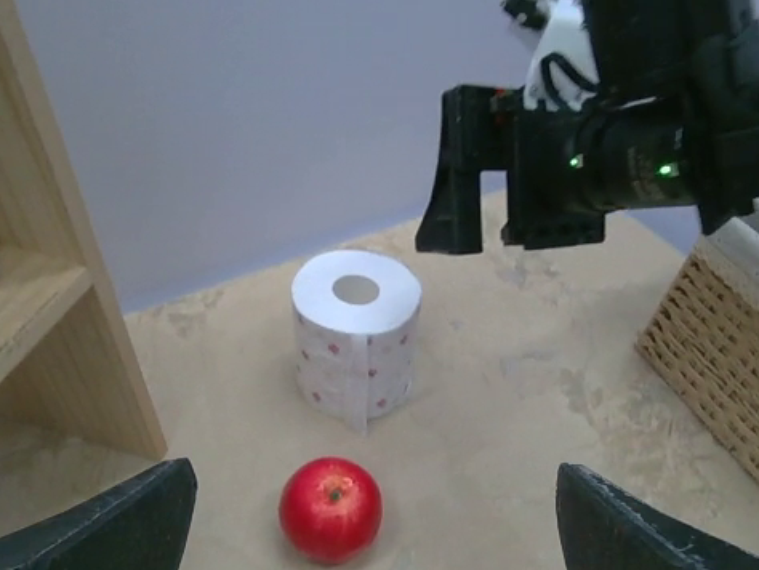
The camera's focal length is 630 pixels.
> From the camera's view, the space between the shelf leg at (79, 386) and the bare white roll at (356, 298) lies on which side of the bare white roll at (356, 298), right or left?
left
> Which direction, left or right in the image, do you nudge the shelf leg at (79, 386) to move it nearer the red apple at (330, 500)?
right
